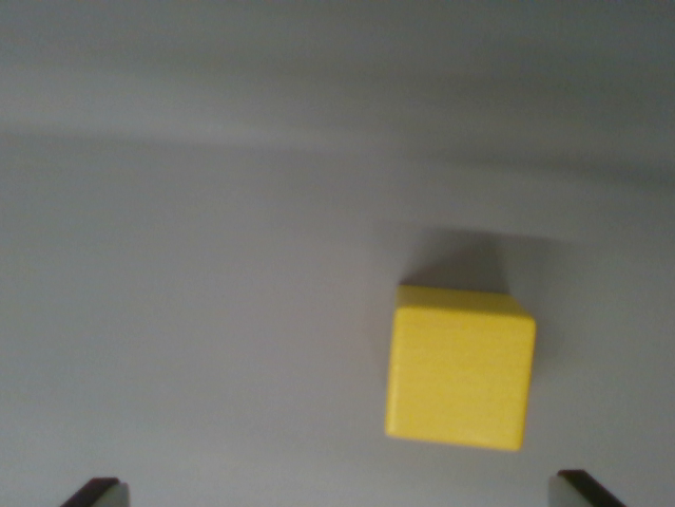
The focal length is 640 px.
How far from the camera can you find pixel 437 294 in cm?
23.2

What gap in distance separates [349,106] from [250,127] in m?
0.038

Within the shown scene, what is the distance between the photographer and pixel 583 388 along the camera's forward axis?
0.805 ft

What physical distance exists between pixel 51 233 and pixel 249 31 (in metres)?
0.109

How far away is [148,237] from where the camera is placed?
0.249 m

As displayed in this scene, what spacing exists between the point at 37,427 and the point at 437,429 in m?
0.163

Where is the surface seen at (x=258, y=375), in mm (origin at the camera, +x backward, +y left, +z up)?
(-253, 33, -45)

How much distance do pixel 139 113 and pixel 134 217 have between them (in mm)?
39

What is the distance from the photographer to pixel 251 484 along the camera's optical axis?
0.259 meters

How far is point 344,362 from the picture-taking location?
0.250 m

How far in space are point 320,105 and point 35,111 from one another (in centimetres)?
10.8

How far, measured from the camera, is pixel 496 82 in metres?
0.234

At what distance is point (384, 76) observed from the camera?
9.29 inches

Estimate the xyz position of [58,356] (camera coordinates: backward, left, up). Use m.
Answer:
(-0.257, 0.112, -0.038)

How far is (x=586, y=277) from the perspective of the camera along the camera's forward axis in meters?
0.240

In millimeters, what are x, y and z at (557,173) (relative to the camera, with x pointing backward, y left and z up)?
(-236, -79, 32)

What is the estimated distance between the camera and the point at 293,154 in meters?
0.242

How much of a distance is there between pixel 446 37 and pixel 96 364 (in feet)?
0.600
